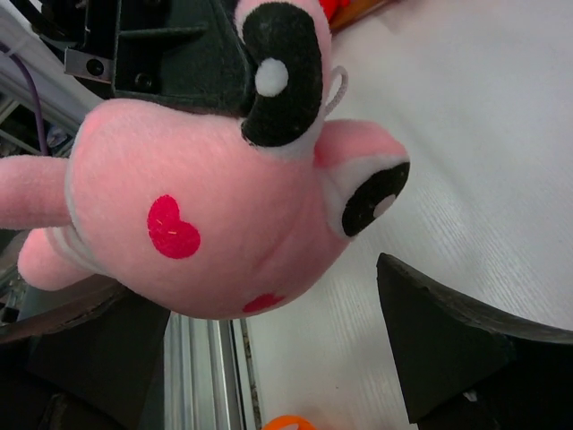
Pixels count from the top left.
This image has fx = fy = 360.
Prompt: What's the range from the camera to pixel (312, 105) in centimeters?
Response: 8.3 cm

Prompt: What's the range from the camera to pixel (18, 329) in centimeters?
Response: 7.7 cm

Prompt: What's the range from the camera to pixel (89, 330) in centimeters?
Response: 8.2 cm

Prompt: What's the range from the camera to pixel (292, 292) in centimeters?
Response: 11.0 cm

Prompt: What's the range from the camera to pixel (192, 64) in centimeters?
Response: 10.5 cm

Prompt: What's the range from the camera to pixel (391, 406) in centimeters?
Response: 27.1 cm

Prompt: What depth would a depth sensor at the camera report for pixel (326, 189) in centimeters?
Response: 10.0 cm

